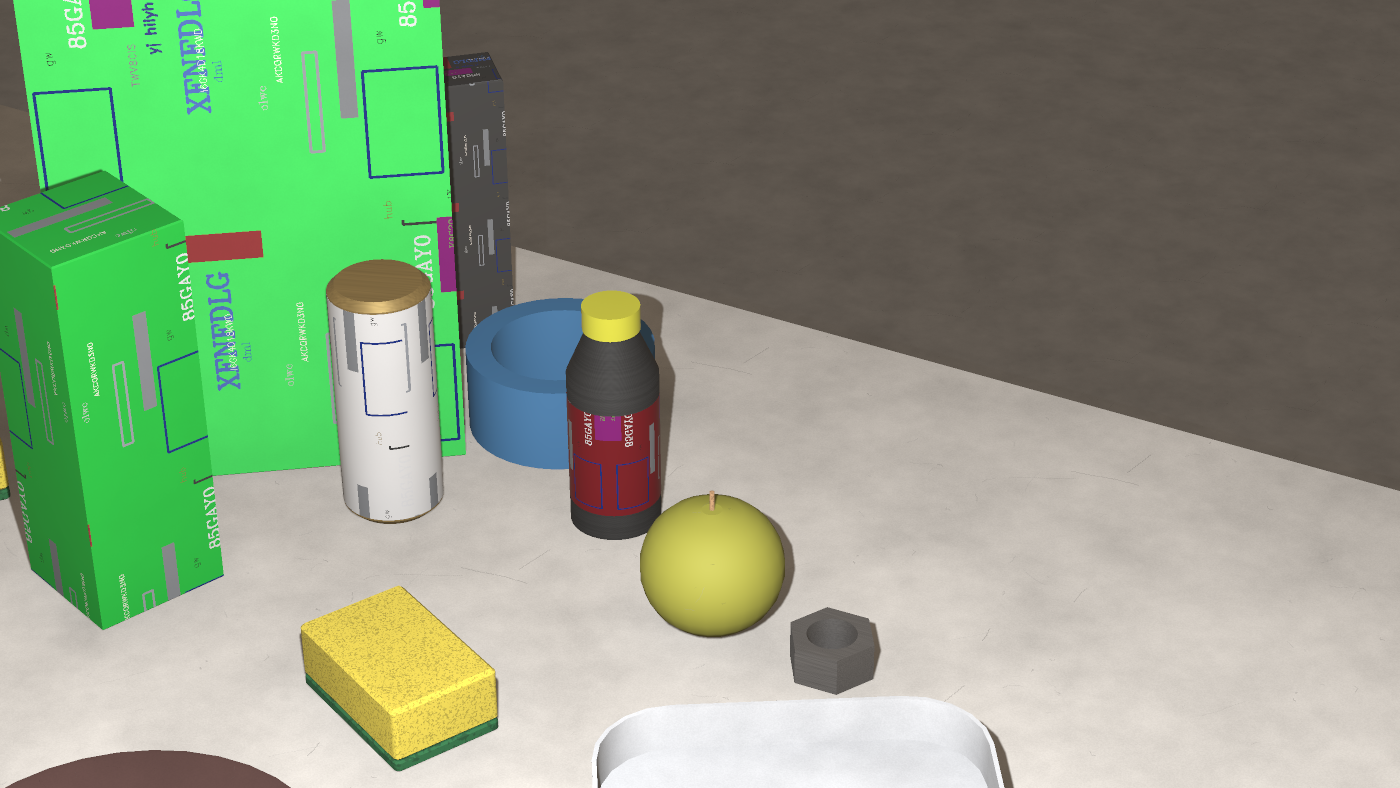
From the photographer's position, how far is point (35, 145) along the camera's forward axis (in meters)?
1.424

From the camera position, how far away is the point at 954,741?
4.351 ft

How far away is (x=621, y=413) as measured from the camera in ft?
4.741

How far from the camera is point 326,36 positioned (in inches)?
55.78

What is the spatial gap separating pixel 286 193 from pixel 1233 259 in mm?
2055

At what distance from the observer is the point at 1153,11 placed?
394.5cm

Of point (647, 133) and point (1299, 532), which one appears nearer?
point (1299, 532)

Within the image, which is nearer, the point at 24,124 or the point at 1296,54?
the point at 24,124

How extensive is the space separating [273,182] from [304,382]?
0.120 meters

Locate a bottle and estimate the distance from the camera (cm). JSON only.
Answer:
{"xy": [613, 421], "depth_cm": 144.7}

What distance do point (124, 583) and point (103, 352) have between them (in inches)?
5.17

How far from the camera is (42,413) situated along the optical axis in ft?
4.527

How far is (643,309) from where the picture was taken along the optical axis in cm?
169.2

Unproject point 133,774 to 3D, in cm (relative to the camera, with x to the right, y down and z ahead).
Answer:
(-25.8, 17.3, 129.9)

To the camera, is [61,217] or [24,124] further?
[24,124]

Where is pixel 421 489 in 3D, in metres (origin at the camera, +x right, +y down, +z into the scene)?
(-0.146, 0.050, 1.490)

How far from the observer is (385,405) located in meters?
1.456

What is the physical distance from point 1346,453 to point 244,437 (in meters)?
1.713

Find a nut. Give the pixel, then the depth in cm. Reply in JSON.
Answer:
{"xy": [831, 650], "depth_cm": 136.7}
